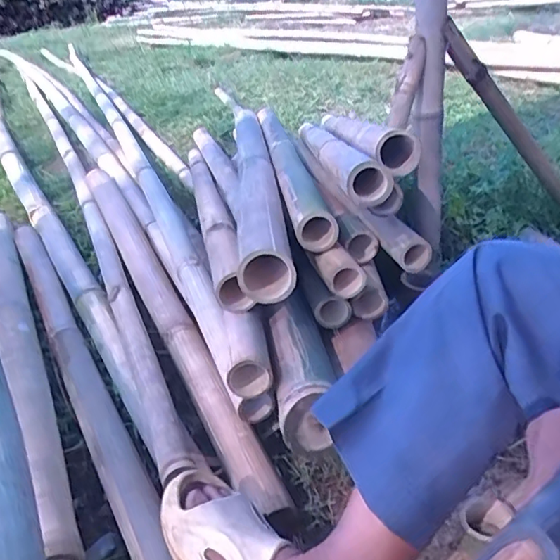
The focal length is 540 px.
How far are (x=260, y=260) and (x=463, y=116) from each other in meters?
1.470

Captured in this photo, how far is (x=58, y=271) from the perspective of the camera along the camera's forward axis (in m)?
1.251

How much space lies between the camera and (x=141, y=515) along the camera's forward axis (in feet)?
2.259

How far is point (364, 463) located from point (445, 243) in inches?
29.02

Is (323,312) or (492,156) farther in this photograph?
(492,156)

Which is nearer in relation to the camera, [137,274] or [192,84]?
[137,274]

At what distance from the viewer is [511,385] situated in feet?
1.545

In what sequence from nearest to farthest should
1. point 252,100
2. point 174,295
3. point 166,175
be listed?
point 174,295 < point 166,175 < point 252,100

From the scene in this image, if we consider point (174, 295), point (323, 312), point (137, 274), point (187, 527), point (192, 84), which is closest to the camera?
point (187, 527)

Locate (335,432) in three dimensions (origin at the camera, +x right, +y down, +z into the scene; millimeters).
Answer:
(56, 155, 548)

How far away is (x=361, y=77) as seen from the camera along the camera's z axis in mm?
2173

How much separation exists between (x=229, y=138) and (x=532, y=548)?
1.616 metres

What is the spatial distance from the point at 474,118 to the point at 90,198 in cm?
125.5

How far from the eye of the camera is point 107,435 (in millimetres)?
814

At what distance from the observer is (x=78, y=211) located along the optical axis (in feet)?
5.173

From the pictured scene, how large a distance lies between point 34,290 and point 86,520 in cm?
55.4

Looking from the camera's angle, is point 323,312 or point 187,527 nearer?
point 187,527

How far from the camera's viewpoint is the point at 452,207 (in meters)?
1.138

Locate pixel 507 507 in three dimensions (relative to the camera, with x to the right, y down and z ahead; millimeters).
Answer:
(287, 287, 681)

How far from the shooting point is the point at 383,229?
0.778 meters

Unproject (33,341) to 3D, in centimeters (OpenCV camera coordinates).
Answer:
(-46.6, 11.6, 101.8)

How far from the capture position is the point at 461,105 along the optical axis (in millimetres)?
1836

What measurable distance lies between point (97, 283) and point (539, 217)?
97.2 centimetres
